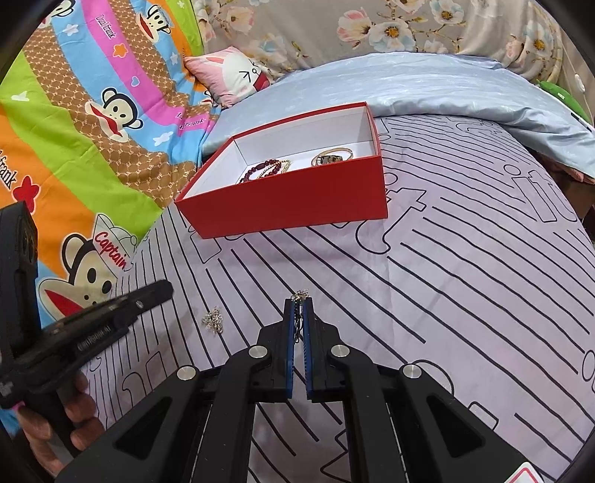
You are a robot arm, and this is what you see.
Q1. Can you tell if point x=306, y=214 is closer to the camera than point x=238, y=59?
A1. Yes.

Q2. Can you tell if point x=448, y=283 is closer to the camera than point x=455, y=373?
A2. No.

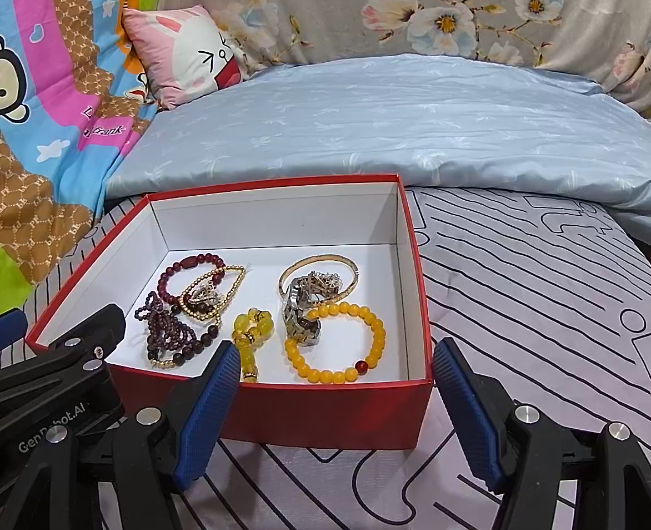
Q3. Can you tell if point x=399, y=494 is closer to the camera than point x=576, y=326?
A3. Yes.

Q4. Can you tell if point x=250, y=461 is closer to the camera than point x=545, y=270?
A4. Yes.

